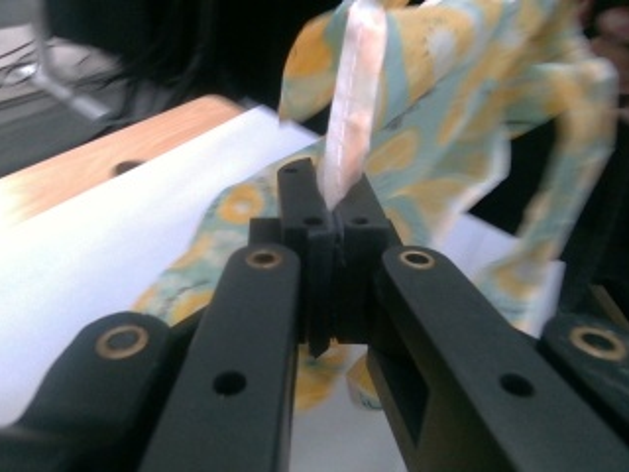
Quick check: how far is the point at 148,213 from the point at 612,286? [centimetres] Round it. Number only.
95

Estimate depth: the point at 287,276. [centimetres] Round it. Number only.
8

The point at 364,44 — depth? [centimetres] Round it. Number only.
10

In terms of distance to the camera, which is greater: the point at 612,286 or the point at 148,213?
point at 612,286

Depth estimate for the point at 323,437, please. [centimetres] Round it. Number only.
31

